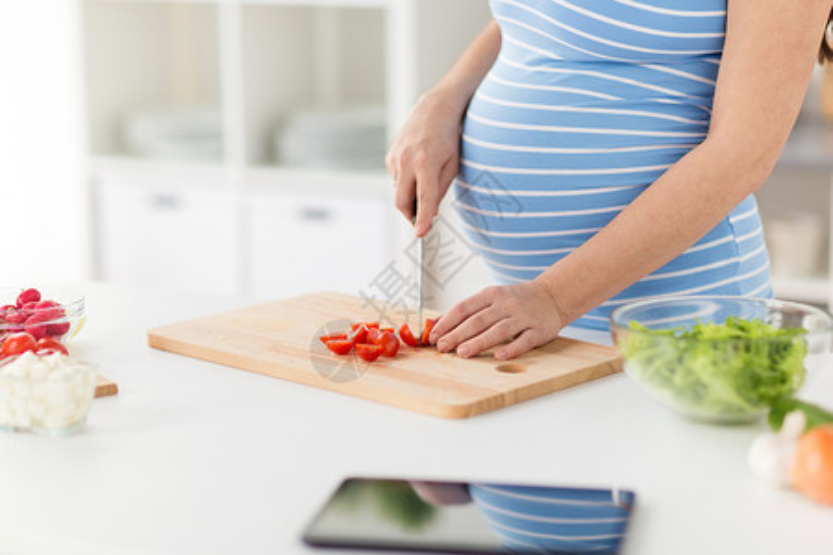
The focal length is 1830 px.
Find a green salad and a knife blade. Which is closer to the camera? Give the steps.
Green salad: pixel (719, 365), depth ≈ 139.2 cm
Knife blade: pixel (419, 272), depth ≈ 172.9 cm
Compare the depths: 139.2 < 172.9
Closer: green salad
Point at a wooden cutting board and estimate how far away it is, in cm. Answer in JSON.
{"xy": [378, 378], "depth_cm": 154.2}
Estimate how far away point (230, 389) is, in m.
1.560
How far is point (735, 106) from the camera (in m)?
1.623
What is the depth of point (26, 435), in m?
1.446
